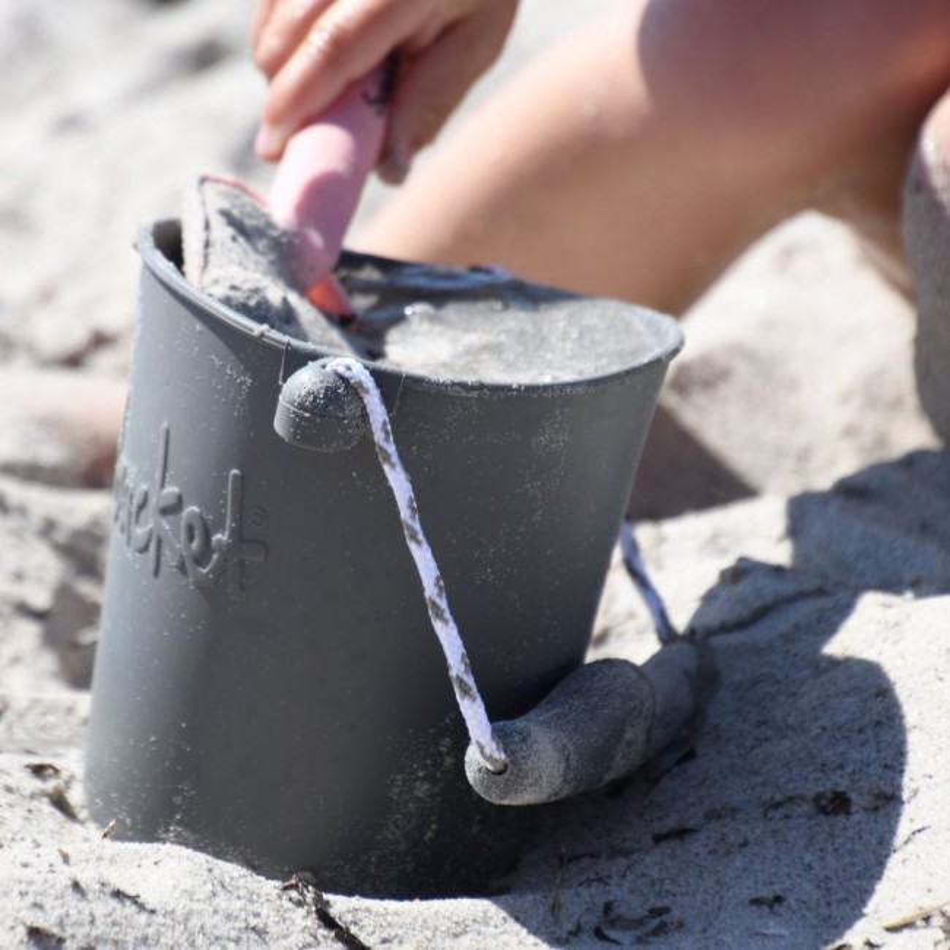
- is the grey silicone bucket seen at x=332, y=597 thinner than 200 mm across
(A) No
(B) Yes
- (B) Yes
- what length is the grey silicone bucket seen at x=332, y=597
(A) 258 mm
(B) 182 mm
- (B) 182 mm
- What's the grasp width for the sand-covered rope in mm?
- 5 mm
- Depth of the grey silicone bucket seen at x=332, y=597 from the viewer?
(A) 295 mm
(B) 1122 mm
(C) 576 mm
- (C) 576 mm
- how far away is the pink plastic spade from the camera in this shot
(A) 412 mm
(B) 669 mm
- (B) 669 mm
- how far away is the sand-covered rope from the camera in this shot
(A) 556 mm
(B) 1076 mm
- (A) 556 mm
